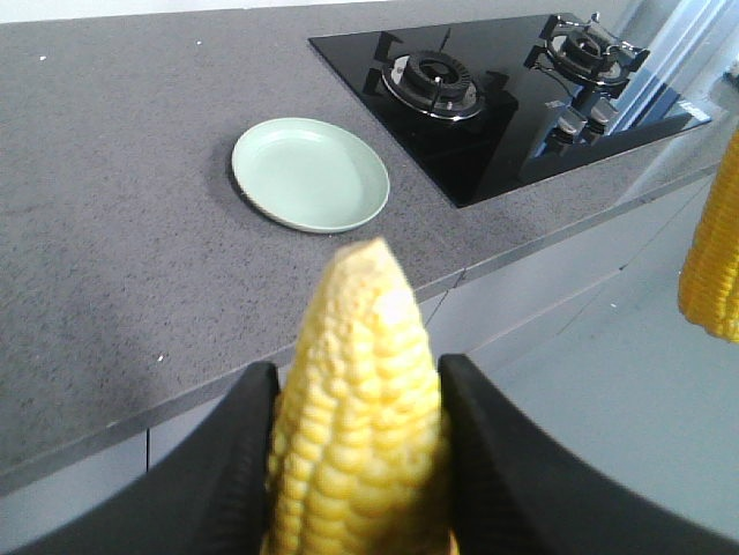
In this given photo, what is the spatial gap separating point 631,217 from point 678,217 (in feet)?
1.124

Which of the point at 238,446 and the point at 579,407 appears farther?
the point at 579,407

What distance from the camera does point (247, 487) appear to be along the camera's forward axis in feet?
0.295

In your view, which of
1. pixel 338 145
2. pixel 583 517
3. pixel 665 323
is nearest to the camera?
pixel 583 517

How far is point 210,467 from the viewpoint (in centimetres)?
8.1

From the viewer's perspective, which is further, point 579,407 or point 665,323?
point 665,323

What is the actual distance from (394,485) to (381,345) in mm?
25

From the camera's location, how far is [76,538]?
0.071 meters

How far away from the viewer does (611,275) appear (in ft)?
4.506

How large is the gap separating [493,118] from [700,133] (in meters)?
0.460

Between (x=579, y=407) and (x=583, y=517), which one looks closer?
(x=583, y=517)

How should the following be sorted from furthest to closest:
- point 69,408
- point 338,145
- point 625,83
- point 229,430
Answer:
point 625,83
point 338,145
point 69,408
point 229,430

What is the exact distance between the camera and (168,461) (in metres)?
0.085

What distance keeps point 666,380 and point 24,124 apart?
1.854 metres

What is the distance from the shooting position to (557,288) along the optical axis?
1.121 m

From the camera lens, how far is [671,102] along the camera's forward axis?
114.3cm

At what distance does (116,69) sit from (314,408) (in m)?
0.776

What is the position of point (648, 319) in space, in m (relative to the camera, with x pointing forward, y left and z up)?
(1.961, -0.985, -0.239)

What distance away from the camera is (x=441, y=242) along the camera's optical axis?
0.719 metres

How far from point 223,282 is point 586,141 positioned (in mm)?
669

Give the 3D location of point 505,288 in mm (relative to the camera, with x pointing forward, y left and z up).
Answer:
(888, -227, -60)

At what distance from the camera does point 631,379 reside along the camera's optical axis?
1771 millimetres

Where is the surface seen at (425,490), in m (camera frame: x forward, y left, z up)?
(0.103, -0.012, -0.043)
